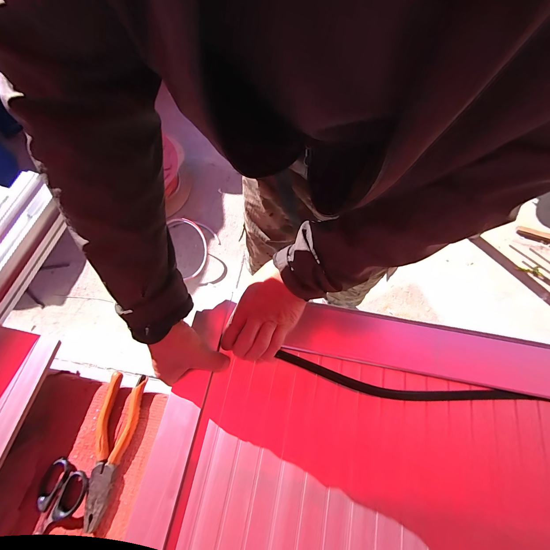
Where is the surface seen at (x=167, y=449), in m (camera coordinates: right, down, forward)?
(-0.129, 0.209, 0.336)

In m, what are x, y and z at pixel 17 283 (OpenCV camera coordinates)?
(-0.350, 0.011, 0.379)

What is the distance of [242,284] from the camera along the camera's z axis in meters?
1.218

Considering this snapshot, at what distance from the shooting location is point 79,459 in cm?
36.0

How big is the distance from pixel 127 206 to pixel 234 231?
1075mm

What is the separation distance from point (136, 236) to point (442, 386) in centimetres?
42.1

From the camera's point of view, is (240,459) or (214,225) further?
(214,225)

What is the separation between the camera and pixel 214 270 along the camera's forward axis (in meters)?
1.234

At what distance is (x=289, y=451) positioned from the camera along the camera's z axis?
0.345 meters

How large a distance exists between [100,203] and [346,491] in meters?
0.405

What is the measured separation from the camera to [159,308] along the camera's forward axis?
0.298 m

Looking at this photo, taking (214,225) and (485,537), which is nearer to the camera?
(485,537)

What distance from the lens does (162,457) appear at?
0.333 m

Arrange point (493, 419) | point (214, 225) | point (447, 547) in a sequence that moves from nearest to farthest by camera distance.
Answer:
point (447, 547), point (493, 419), point (214, 225)

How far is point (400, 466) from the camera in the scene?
1.121 ft

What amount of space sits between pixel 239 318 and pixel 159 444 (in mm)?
178

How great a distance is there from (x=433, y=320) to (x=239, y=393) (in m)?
1.077

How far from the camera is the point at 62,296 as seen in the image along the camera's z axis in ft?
3.897

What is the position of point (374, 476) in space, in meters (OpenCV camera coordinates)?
(0.120, 0.242, 0.336)

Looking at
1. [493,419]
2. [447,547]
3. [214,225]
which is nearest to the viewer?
[447,547]

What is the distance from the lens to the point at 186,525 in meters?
0.317

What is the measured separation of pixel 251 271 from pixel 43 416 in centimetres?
50.8

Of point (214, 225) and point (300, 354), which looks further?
point (214, 225)
